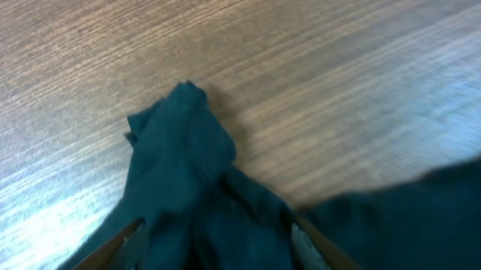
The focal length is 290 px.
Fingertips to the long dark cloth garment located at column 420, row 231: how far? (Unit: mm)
Something like 97 mm.
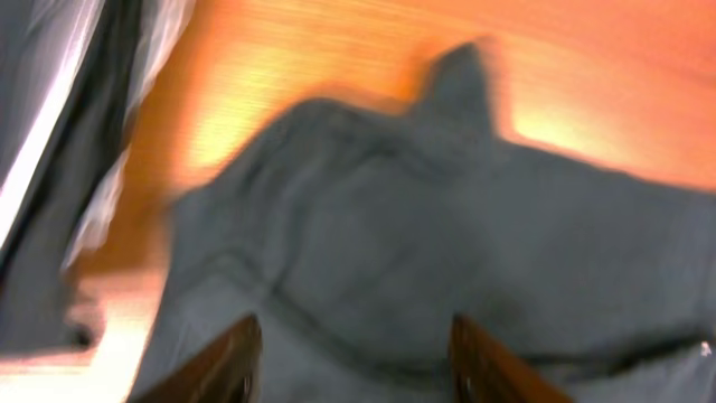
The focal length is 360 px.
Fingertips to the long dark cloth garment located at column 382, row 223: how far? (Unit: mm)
Something like 170 mm.
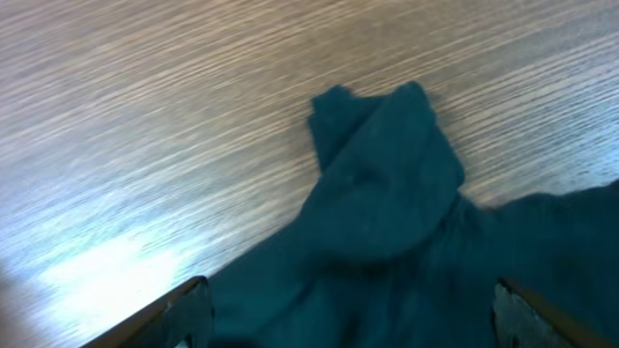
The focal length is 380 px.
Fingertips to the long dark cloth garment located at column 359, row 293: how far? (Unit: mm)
Something like 63 mm.
